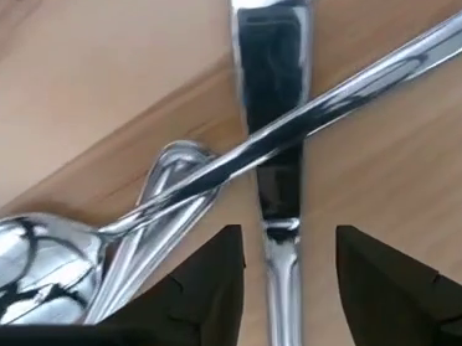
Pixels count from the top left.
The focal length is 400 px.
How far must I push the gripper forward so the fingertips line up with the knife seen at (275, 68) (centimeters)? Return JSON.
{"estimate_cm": 1.2}
